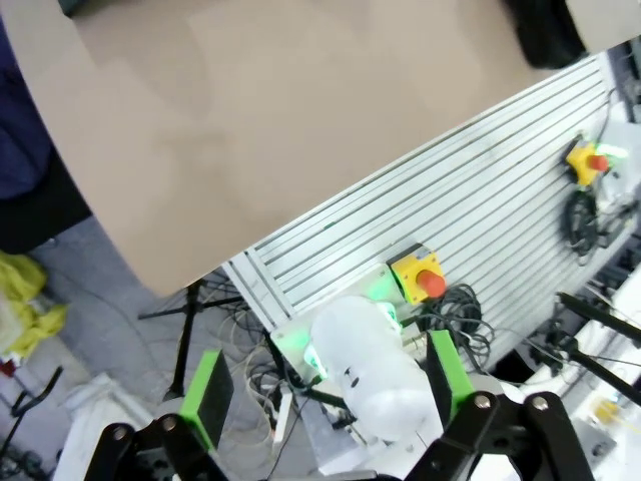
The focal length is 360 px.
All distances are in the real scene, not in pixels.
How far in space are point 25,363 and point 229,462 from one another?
1199mm

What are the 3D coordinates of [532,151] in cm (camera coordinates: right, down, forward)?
(44.3, -20.4, 66.7)

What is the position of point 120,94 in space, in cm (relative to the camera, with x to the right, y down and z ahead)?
(-22.8, -17.2, 33.8)

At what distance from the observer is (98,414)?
1290 mm

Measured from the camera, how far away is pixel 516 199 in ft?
2.268

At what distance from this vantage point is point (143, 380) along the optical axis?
4.664 feet

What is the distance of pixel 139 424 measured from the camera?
1.412m

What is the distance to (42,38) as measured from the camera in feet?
0.926

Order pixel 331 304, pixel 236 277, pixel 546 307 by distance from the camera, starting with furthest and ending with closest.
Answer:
1. pixel 546 307
2. pixel 331 304
3. pixel 236 277

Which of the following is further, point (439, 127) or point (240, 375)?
point (240, 375)

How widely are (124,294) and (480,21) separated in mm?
1439

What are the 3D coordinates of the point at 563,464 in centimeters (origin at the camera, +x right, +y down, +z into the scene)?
(5.9, 5.4, 6.4)

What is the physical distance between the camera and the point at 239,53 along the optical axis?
1.186 feet

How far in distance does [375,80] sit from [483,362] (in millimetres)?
678

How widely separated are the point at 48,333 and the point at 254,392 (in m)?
0.957

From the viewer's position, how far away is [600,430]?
0.714 m

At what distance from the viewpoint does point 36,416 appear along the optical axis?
132.6 centimetres

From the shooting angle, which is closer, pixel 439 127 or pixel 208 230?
pixel 208 230

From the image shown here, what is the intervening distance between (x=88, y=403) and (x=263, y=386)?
0.862m

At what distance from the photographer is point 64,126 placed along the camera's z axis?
0.328 metres

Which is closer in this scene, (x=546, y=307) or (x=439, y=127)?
(x=439, y=127)

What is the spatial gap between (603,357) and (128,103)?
1.209 meters

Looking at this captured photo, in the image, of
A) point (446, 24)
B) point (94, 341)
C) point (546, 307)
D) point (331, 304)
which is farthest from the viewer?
point (94, 341)
